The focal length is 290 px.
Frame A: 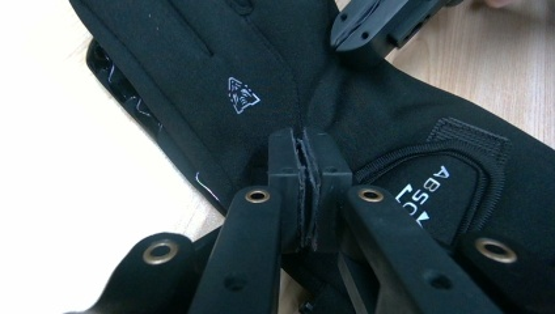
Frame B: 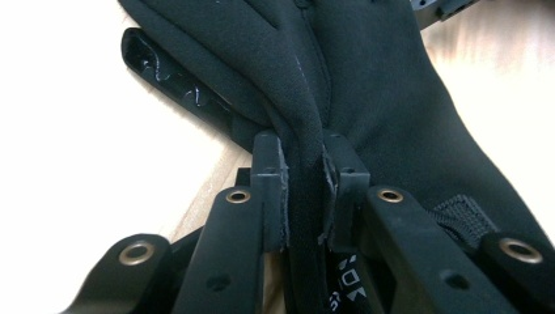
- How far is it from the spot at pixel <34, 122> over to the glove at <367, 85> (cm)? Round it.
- ~13 cm.
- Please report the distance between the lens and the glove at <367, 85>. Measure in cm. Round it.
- ~12 cm.
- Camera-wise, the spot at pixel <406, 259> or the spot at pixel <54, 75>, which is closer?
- The spot at pixel <406, 259>.
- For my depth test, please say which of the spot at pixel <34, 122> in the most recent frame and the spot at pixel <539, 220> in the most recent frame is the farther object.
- The spot at pixel <539, 220> in the most recent frame.
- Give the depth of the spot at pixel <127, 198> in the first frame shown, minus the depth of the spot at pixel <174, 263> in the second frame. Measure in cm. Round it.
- 5 cm.
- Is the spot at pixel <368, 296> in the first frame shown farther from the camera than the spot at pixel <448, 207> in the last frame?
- No.
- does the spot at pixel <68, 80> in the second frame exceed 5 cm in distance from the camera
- Yes.
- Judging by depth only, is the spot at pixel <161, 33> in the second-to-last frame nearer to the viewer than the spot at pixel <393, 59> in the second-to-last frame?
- Yes.
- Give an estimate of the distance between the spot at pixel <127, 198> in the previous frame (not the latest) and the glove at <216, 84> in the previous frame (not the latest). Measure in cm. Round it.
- ~6 cm.
